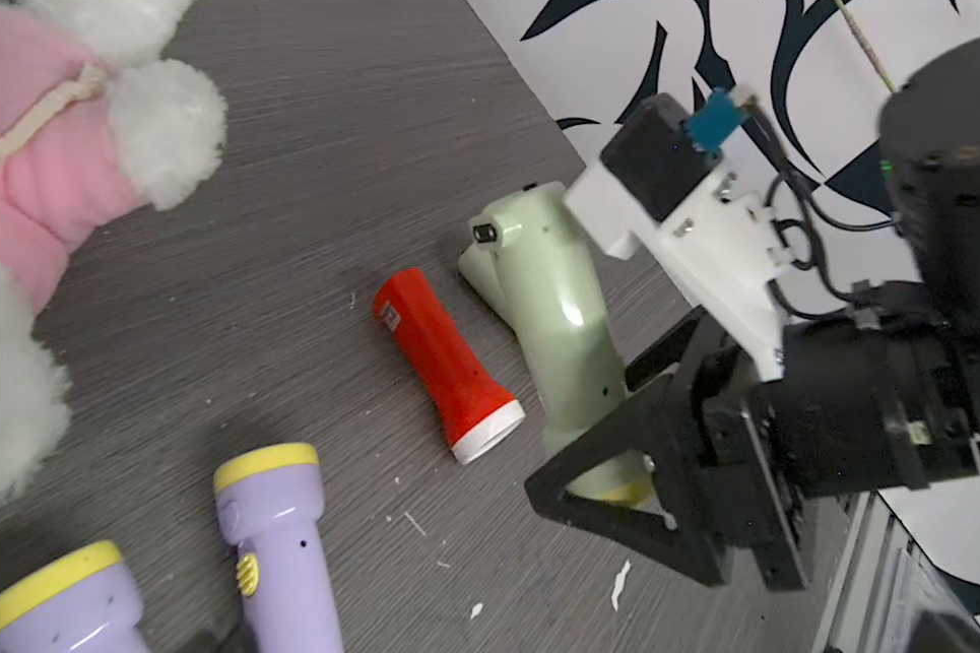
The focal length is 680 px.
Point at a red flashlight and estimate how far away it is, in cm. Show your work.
Position in the image: (482, 411)
Endpoints: (382, 289), (496, 442)
Span in pixels = sqrt((496 - 382)^2 + (442 - 289)^2) = 191 px
Physical span: about 11.6 cm
Distance = focal length * physical span / span in pixels = 680 * 11.6 / 191 = 41.3 cm
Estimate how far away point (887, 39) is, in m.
0.605
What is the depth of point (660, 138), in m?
0.219
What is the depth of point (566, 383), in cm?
25.9
